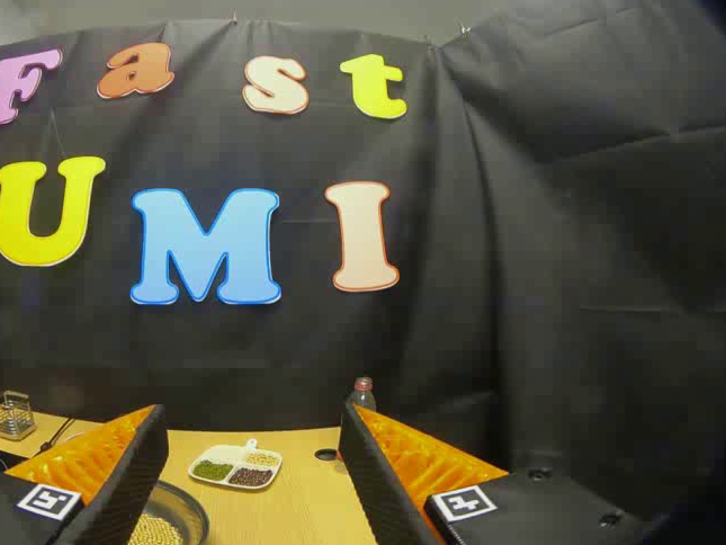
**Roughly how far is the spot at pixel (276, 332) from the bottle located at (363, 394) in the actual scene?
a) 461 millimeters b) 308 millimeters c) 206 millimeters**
b)

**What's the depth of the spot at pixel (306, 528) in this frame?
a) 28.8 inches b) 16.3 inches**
b)

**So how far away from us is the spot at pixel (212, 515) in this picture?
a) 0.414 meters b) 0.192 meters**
a)

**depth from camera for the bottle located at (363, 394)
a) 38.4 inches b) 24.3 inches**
b)

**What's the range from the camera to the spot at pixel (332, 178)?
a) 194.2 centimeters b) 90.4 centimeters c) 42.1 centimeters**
b)

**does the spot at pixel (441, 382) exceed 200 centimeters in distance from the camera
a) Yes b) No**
b)

